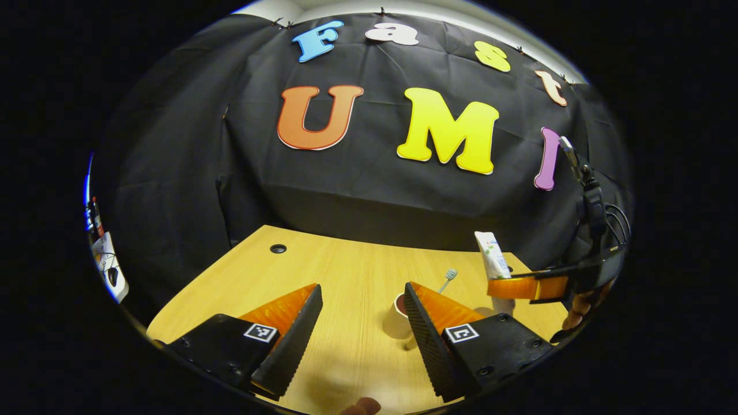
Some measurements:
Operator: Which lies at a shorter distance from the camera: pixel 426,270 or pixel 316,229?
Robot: pixel 426,270
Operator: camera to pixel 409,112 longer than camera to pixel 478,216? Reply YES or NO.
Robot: NO
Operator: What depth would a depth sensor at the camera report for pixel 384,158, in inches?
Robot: approx. 21.6 inches
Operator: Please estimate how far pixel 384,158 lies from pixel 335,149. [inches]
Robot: approx. 6.1 inches
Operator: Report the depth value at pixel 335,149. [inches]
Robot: approx. 21.1 inches
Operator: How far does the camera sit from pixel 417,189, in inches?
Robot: approx. 22.3 inches
